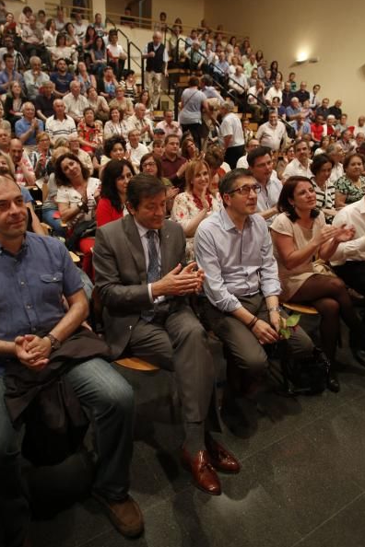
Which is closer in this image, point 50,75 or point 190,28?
point 50,75

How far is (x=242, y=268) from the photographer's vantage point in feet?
6.95

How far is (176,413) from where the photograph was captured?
6.84 ft

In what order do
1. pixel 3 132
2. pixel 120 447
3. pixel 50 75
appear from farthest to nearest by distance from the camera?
pixel 50 75 → pixel 3 132 → pixel 120 447

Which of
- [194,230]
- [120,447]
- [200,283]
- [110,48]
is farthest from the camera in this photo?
[110,48]

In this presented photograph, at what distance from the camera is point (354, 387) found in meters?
2.34

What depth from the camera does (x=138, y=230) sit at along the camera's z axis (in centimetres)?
182

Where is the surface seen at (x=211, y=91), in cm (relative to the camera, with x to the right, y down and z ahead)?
(56, -353, 703)

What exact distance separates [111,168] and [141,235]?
1044 mm

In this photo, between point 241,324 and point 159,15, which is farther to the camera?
point 159,15

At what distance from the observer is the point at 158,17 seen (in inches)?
549

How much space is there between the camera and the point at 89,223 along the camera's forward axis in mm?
2934

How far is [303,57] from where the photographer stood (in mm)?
11978

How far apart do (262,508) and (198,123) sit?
242 inches

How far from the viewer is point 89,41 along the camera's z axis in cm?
839

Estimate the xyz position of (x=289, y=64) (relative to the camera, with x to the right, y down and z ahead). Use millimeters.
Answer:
(3708, -7248, 12533)

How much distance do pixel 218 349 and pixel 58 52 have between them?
806cm

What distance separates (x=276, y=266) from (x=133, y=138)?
3.77m

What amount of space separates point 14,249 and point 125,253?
498mm

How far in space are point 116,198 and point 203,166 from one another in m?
0.69

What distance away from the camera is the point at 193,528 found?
150 cm

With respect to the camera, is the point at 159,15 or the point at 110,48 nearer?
the point at 110,48

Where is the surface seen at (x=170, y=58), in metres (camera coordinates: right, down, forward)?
(-0.36, -6.22, 10.42)
